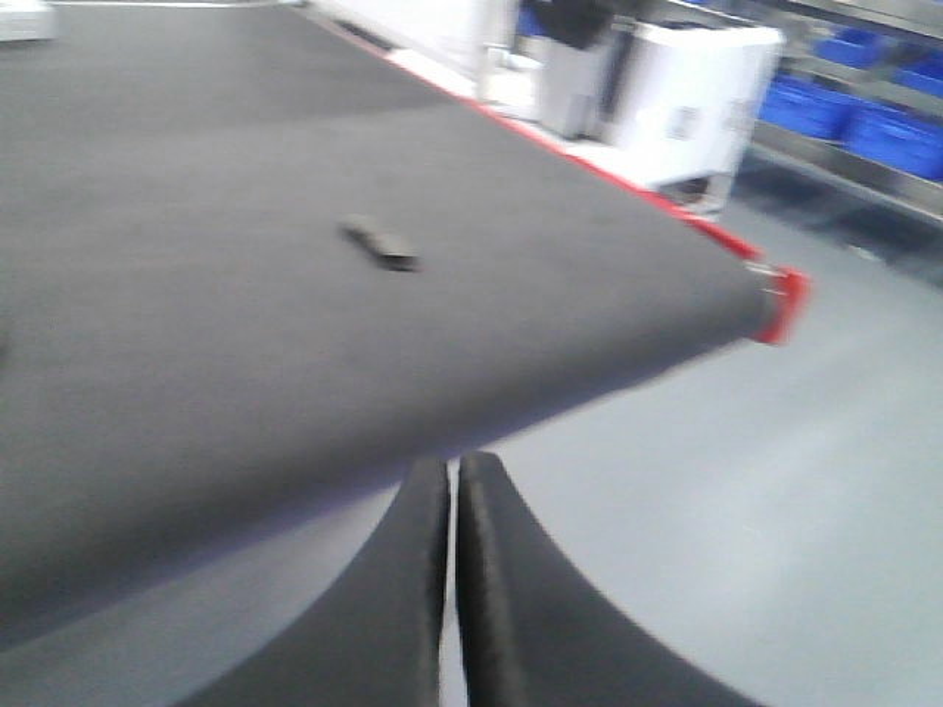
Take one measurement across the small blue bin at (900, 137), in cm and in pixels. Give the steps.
True span ≈ 21.1 cm
Endpoints: (891, 165), (908, 115)
Span in the image = √((908 - 891)² + (165 - 115)²) = 53 px
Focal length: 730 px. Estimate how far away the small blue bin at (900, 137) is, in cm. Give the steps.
Distance = focal length · true span / span in the image = 730 · 21.1 / 53 = 290.6 cm
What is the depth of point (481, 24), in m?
1.217
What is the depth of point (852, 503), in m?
1.750
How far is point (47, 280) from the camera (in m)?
0.620
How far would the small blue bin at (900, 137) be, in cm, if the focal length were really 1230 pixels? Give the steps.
Distance = focal length · true span / span in the image = 1230 · 21.1 / 53 = 489.7 cm
